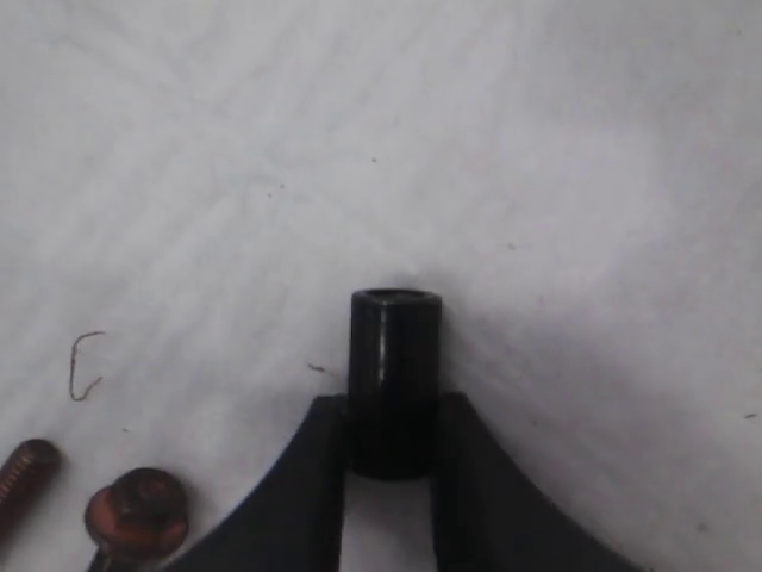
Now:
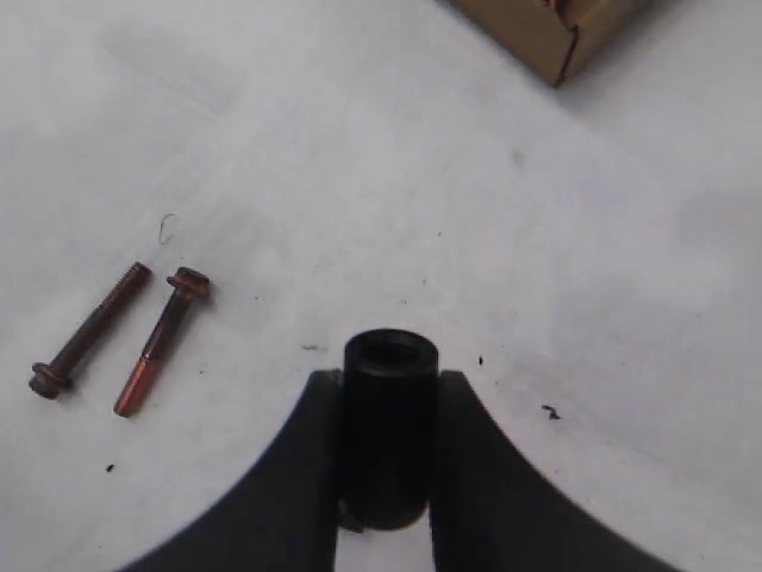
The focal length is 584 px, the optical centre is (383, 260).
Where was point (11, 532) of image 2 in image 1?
out of view
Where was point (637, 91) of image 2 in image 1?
out of view
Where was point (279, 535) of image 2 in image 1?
on the gripper
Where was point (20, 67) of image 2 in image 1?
out of view
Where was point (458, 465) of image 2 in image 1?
on the gripper
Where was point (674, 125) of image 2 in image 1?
out of view
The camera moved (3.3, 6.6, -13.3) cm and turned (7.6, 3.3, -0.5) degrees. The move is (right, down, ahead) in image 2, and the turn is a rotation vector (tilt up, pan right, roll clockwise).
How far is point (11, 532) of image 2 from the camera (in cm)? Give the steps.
In image 1: out of view, so can't triangulate
Estimated depth: about 23.5 cm
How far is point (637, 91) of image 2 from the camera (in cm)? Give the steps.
In image 1: out of view, so can't triangulate
Estimated depth: about 23.4 cm
